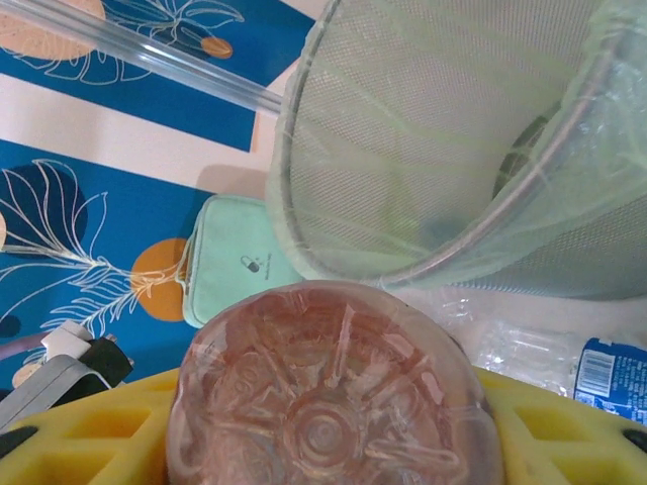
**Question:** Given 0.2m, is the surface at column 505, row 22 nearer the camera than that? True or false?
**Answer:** False.

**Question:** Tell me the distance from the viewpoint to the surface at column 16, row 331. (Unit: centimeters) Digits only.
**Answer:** 63.2

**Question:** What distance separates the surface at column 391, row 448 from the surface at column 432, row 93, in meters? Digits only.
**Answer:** 0.379

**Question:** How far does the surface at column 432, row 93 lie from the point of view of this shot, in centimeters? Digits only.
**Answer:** 38.4

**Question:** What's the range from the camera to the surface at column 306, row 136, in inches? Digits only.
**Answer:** 13.7

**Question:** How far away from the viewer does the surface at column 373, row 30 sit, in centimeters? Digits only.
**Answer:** 33.5

